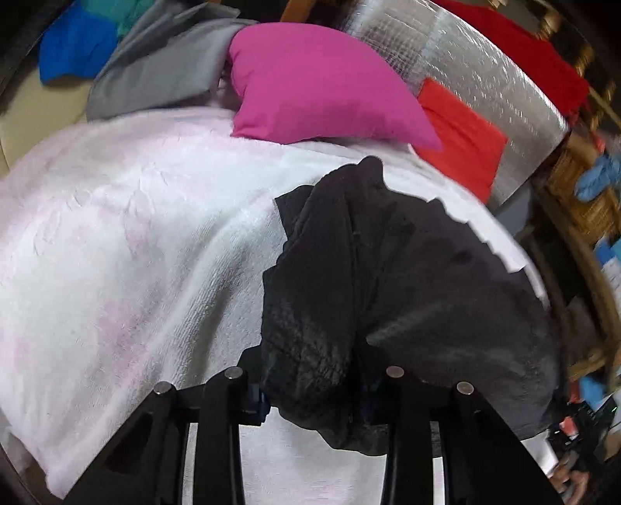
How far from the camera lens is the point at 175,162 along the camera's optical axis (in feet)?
0.768

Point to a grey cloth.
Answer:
(155, 74)

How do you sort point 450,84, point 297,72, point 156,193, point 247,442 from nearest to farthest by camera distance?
point 247,442 < point 156,193 < point 297,72 < point 450,84

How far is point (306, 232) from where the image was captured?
143mm

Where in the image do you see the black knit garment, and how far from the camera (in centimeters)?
(388, 272), 16.9 centimeters

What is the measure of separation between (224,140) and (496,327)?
1.288ft

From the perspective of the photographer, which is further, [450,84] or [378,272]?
[450,84]

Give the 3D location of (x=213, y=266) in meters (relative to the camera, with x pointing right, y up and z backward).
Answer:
(-0.076, 0.001, -0.176)

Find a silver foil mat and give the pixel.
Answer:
[485, 78]

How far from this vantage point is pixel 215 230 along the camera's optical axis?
0.648 feet

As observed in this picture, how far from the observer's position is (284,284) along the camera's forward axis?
0.110 meters

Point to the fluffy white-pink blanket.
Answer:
(136, 233)

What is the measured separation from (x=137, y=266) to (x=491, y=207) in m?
1.220

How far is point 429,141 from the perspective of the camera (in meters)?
0.390

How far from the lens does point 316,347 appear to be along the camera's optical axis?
0.085 metres

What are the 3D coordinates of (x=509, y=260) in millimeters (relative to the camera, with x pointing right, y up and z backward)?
(507, 16, -454)

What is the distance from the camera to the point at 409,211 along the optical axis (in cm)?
24.4

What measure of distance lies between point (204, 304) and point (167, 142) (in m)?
0.253

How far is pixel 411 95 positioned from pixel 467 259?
1.336ft

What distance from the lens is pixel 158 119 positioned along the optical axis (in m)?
0.281

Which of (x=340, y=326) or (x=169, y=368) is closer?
(x=340, y=326)
